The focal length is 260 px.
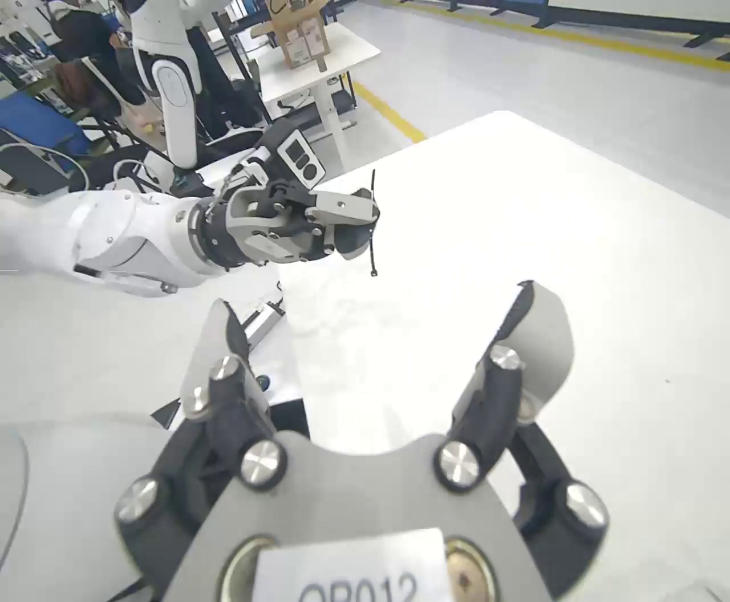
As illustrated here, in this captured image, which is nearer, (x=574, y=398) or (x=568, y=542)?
(x=568, y=542)

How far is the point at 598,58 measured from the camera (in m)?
1.616

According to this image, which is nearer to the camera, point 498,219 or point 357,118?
point 498,219

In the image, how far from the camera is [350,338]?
1.148ft

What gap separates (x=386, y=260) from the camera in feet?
1.311

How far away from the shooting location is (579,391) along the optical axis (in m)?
0.261

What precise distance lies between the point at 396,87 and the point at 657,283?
2388 mm

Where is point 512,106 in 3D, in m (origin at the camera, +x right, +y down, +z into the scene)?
(0.807, -1.105, 1.602)

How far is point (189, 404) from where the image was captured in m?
0.075

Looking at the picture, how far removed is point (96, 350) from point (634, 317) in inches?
76.16

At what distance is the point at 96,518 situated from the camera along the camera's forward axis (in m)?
0.227

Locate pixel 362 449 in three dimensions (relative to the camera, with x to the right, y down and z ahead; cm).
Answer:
(-2.4, 18.3, 27.7)

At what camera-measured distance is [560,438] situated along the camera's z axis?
0.246 m

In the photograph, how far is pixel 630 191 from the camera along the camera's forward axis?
36.6cm

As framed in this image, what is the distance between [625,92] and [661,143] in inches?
17.73

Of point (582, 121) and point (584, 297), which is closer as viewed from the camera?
point (584, 297)

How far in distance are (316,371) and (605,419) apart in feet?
1.040

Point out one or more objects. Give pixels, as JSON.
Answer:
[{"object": "zip tie", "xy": [372, 260]}]
